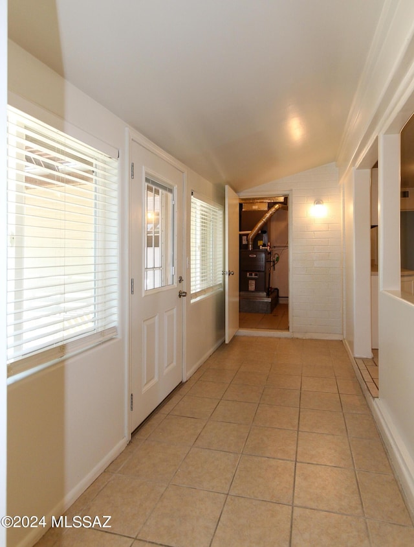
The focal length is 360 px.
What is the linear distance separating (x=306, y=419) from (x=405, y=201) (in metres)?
4.70

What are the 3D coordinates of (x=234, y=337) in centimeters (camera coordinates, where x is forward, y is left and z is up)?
(525, -41, -95)

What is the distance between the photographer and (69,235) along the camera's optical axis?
179 cm

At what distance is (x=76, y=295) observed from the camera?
1.91 metres

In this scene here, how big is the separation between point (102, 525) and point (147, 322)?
1271mm

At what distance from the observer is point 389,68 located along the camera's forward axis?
1.85 m

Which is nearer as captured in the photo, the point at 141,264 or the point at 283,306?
the point at 141,264

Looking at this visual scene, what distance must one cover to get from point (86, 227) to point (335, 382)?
2702 mm

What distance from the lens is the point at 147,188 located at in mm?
2637

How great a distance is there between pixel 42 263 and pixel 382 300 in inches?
86.4

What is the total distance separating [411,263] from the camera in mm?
6023

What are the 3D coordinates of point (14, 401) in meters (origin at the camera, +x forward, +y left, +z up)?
(1.40, 0.76, -0.50)

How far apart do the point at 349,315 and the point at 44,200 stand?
12.4ft

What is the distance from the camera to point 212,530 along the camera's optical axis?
156cm

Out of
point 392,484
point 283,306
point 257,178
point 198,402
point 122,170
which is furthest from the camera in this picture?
point 283,306

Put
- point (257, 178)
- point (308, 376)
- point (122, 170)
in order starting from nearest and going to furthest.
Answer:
point (122, 170) < point (308, 376) < point (257, 178)

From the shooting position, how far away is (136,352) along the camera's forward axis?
242 cm

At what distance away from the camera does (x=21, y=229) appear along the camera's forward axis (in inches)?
58.0

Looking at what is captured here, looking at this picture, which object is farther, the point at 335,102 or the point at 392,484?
the point at 335,102

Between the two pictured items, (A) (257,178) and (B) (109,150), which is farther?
(A) (257,178)

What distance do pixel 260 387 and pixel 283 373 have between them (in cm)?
49

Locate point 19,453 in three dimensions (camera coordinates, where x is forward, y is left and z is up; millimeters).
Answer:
(1421, 747, -716)

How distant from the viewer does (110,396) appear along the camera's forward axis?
2.10 m
